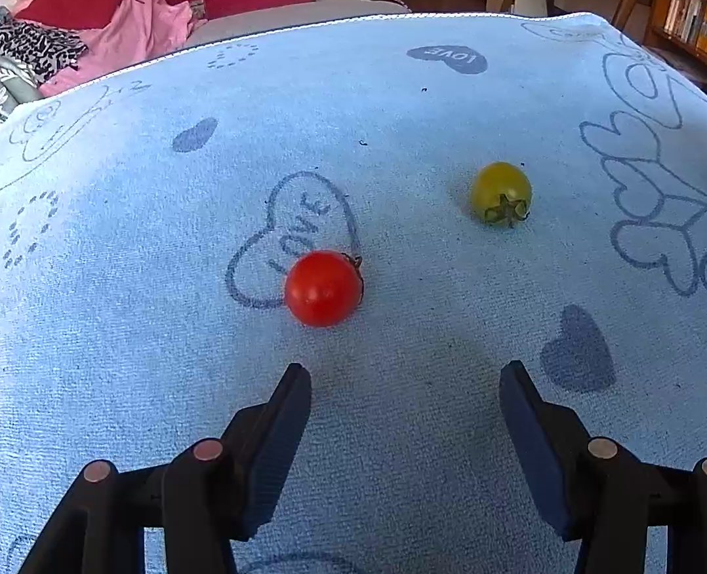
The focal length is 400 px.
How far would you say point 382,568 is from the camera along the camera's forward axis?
97 mm

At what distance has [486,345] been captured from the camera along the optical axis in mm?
139

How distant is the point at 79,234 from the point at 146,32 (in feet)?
5.17

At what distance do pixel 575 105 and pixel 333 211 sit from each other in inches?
7.79

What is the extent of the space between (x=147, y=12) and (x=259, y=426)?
191.0 cm

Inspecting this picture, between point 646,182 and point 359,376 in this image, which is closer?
point 359,376

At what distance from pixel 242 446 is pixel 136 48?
5.216ft

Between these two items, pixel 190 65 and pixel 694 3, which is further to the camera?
pixel 694 3

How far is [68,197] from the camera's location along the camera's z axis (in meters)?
0.21

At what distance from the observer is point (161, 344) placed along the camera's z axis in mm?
148

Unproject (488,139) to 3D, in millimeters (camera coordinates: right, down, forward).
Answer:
(77, -86, 214)

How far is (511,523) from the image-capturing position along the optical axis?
0.331 feet

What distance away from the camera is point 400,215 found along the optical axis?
181 millimetres

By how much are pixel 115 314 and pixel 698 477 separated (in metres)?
0.20

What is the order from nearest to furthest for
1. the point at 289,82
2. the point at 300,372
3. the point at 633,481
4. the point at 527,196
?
1. the point at 633,481
2. the point at 300,372
3. the point at 527,196
4. the point at 289,82

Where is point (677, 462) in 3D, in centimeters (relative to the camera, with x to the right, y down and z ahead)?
(11.2, 6.6, 9.9)

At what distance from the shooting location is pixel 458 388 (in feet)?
0.43

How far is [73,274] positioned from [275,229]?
4.40 inches

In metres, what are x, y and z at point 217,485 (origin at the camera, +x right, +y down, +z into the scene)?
(-0.028, 0.040, 0.072)

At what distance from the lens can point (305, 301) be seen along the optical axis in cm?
13.7

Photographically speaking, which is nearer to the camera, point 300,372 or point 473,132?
point 300,372

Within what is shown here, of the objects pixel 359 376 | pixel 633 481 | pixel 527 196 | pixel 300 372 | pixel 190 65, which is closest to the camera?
pixel 633 481

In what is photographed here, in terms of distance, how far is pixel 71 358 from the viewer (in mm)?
143
